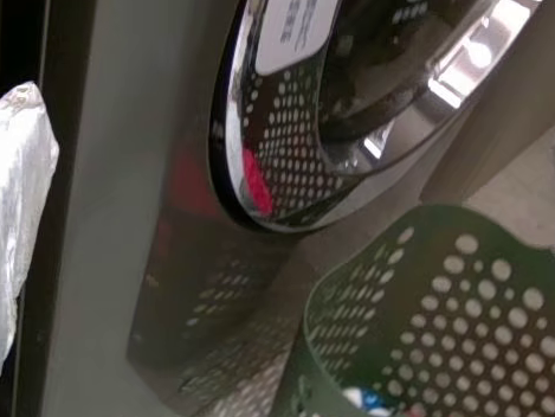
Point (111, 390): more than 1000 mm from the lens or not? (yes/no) no
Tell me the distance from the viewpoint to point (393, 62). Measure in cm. 62.3 cm
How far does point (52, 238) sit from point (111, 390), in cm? 23.2 cm
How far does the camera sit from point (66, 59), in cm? 33.6 cm
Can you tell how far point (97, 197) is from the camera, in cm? 41.6 cm
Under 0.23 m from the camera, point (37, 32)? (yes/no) no
